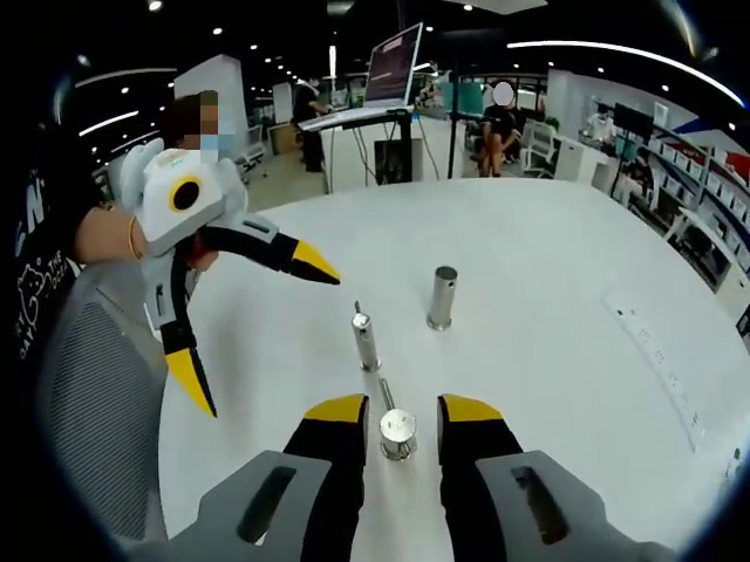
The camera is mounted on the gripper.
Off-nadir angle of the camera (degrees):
48
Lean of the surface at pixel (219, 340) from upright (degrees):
90
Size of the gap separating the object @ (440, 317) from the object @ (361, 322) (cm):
6
